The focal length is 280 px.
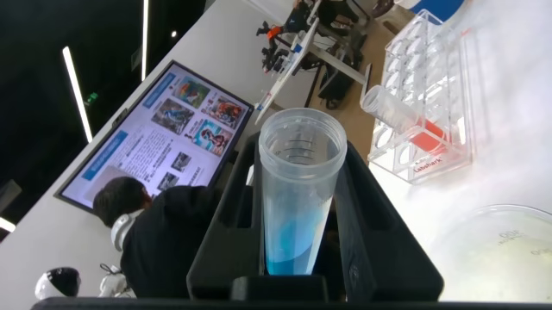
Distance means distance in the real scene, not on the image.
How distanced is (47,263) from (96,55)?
3129mm

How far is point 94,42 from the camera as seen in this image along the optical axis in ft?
13.288

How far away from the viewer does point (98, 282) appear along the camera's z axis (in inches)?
94.94

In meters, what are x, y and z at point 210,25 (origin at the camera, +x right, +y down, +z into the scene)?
(-0.855, -1.830, 3.945)

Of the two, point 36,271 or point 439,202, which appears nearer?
point 439,202

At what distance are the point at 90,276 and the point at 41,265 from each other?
0.389m

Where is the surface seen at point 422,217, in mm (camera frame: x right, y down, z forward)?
(175, 74, 320)

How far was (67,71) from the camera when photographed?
3.880m

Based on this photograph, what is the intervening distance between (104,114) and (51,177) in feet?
4.118

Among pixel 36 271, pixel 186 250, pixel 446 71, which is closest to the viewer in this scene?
pixel 446 71

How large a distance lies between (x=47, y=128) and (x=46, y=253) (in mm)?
2412

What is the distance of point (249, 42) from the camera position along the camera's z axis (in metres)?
4.076

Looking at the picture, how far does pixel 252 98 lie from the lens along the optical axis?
3756 millimetres

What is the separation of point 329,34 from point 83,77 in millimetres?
3619

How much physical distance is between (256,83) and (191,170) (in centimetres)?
163.9

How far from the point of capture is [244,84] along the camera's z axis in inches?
149.19

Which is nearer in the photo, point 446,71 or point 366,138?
point 446,71

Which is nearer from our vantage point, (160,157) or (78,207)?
(78,207)

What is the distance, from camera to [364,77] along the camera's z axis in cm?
256.7

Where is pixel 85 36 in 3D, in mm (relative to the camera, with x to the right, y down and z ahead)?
(-2621, -1664, 3904)

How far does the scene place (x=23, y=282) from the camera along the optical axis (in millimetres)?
2237

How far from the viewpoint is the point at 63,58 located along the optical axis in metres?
3.745

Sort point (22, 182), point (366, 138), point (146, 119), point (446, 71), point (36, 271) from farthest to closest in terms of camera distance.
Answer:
point (22, 182) > point (146, 119) > point (36, 271) > point (366, 138) > point (446, 71)
